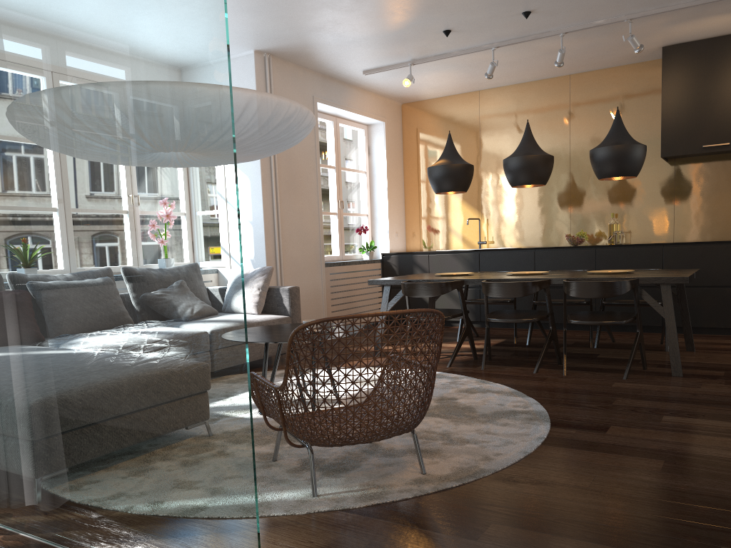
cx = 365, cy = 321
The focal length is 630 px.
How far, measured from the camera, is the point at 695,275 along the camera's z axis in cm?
472

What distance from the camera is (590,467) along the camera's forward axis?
8.68 ft

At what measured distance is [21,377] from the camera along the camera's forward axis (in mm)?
2105

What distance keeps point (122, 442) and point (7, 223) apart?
0.82m

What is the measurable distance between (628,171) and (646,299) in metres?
1.02

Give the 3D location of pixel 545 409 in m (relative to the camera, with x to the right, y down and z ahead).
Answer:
(1.02, 0.50, 3.58)

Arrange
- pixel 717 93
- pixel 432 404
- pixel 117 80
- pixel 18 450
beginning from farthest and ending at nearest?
pixel 717 93, pixel 432 404, pixel 18 450, pixel 117 80

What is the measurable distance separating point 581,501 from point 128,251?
1770 mm

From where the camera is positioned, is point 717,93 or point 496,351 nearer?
point 496,351

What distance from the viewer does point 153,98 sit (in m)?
1.63

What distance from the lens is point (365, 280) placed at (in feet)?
24.6

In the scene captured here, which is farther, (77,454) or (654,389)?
(654,389)

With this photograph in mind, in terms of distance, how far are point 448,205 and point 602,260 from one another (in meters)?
2.24

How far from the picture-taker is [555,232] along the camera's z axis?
734 centimetres

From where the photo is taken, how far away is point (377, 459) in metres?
2.82

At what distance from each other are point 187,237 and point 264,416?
1.24 m

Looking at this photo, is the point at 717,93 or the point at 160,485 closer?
the point at 160,485

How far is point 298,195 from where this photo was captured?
6365 mm

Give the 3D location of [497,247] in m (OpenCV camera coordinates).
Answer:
(1.61, -0.90, 7.72)

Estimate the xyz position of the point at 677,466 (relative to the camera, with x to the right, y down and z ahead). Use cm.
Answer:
(130, 60, 262)

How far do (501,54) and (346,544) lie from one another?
5507 millimetres

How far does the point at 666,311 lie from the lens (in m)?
4.34

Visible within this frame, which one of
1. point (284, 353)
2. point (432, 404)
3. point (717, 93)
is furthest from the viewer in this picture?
point (717, 93)
